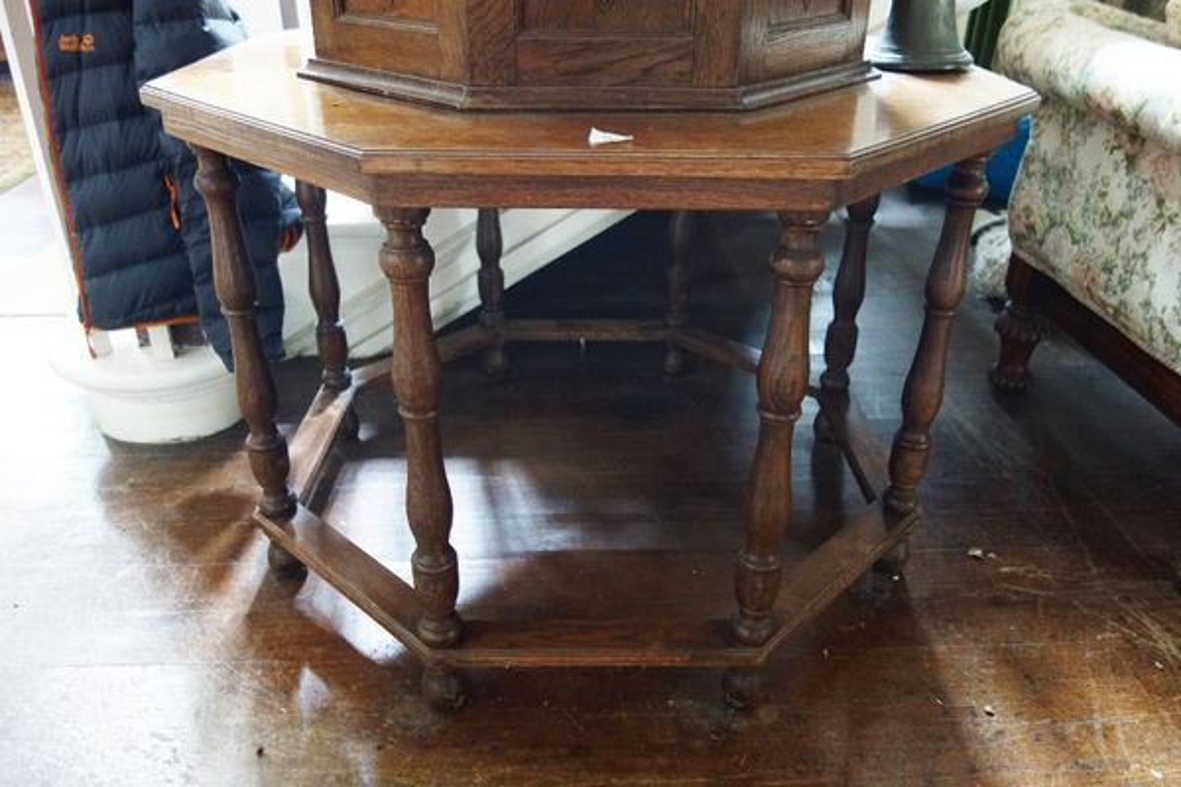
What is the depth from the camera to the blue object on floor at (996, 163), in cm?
235.0
